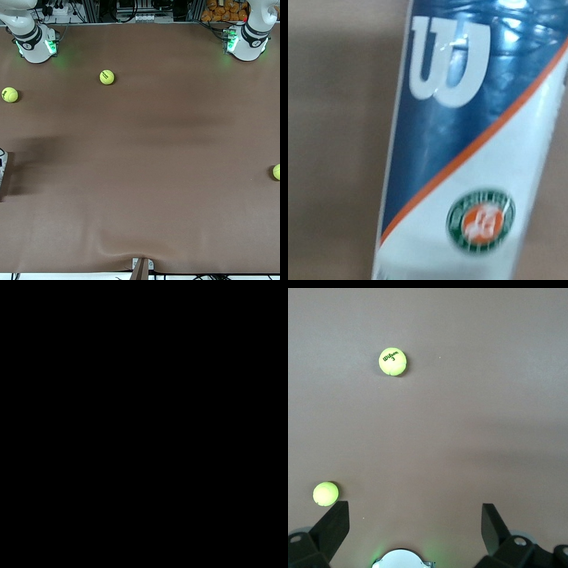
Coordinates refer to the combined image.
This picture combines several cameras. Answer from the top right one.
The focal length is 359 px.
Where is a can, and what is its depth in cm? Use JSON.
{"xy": [471, 171], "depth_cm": 13.9}
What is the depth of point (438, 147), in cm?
13.8
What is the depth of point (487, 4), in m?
0.121
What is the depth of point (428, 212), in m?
0.146
